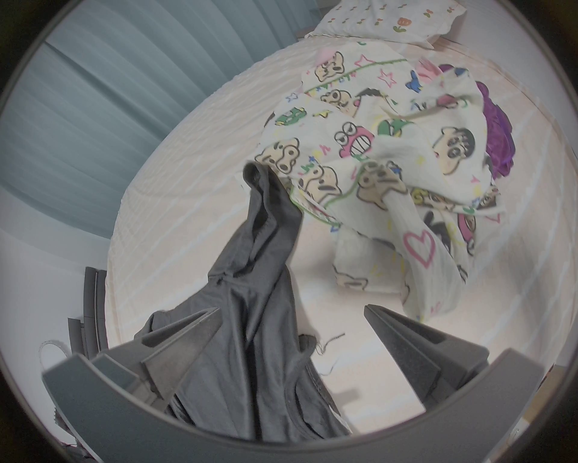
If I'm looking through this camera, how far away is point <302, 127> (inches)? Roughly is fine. 6 inches
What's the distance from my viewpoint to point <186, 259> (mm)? 251 millimetres
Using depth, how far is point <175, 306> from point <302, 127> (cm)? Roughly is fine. 34 centimetres
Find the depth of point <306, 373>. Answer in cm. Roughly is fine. 12 centimetres
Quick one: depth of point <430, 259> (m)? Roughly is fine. 0.07 metres
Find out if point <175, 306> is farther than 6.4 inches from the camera yes
